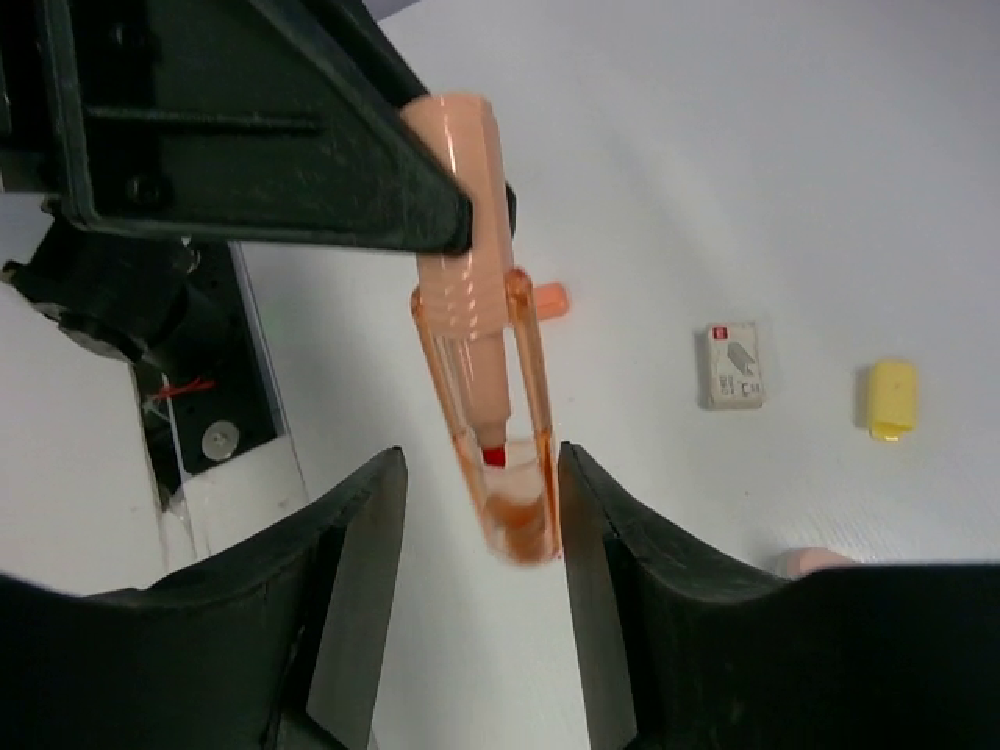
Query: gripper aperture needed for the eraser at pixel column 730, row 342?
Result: Somewhere near 1.2 inches.
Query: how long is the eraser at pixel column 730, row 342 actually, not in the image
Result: Roughly 2.1 inches at its longest.
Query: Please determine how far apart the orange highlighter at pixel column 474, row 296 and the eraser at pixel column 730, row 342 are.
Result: Straight line: 11.3 inches.
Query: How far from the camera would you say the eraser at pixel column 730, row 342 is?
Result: Its depth is about 14.8 inches.
